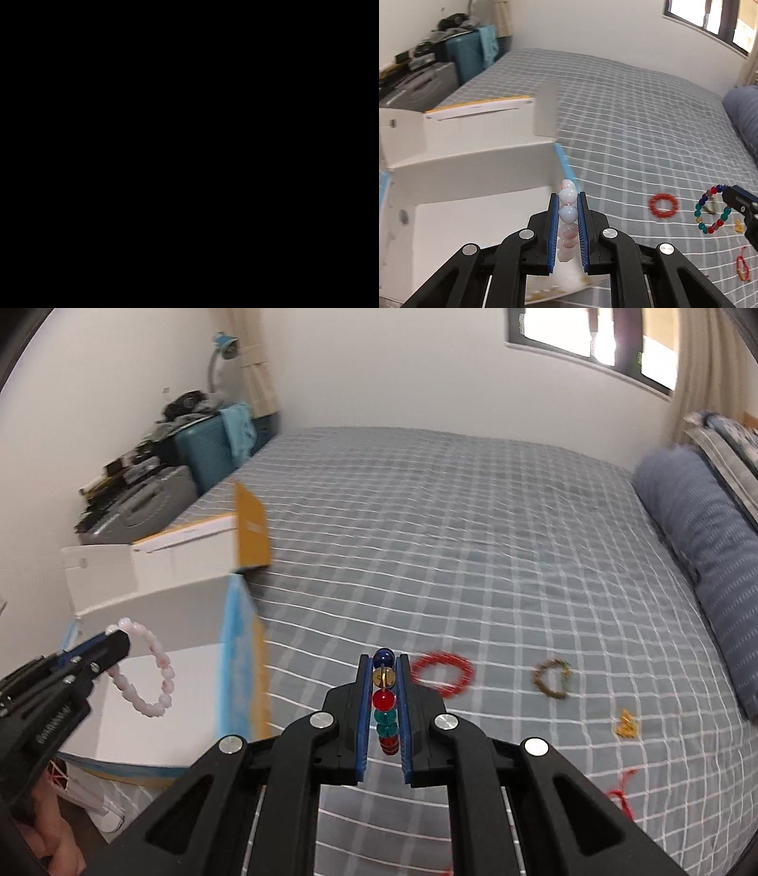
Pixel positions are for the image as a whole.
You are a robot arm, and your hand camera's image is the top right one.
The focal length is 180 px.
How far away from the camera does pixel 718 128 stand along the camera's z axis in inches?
27.27

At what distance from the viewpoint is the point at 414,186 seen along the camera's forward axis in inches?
10.19

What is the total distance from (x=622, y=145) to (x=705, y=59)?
3.224 ft

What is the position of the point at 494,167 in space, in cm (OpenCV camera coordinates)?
(-12.8, 2.4, 30.0)

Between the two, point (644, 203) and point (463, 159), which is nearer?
point (463, 159)

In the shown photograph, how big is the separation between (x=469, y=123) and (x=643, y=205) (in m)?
0.486

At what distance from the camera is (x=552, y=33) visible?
3.234 ft

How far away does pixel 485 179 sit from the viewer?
0.311m

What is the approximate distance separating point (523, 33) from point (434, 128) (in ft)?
3.113

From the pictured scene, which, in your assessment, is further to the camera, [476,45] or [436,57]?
[476,45]

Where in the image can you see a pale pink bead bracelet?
(567, 220)

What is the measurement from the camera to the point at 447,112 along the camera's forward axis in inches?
16.64

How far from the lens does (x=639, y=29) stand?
0.853 meters

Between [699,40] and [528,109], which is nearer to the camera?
[528,109]

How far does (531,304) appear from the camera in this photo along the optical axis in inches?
8.14

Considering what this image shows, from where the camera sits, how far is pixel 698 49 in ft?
2.606

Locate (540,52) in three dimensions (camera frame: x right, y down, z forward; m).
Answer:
(-0.172, -0.635, 1.016)

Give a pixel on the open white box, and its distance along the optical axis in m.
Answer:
(473,228), 0.286 m

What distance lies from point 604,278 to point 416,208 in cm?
39.9
